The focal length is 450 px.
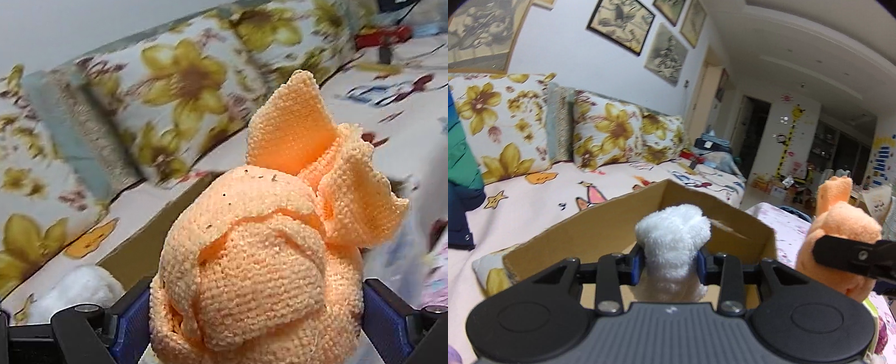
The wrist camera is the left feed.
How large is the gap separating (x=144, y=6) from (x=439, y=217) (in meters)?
0.925

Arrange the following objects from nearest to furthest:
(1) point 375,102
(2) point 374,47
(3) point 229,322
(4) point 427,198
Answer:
(3) point 229,322
(4) point 427,198
(1) point 375,102
(2) point 374,47

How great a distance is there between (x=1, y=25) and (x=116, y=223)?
1.796ft

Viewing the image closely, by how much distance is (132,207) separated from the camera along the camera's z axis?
832 mm

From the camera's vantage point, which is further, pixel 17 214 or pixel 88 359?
pixel 17 214

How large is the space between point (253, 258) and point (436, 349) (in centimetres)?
4.6

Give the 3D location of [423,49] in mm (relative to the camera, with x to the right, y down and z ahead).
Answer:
(620, -416, 1279)

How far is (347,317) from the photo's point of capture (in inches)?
4.26

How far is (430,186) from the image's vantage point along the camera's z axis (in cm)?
65.2

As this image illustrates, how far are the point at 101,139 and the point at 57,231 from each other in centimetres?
28.3

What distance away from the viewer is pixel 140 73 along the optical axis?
0.890 m

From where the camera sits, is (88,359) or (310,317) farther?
(310,317)

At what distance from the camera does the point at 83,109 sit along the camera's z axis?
940 millimetres

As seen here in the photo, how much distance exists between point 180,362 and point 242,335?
0.063ft

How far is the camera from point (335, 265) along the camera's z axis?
0.374 feet

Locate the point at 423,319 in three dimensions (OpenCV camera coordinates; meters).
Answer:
(0.044, 0.031, 0.090)

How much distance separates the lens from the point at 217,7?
3.963 ft

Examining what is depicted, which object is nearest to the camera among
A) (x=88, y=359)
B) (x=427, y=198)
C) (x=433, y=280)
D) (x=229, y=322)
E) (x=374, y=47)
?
(x=88, y=359)

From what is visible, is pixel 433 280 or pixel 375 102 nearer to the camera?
pixel 433 280

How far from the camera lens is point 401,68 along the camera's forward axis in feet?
3.875

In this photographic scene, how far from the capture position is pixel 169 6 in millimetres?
1224

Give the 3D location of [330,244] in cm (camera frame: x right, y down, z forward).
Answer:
(2.8, 1.7, 11.7)
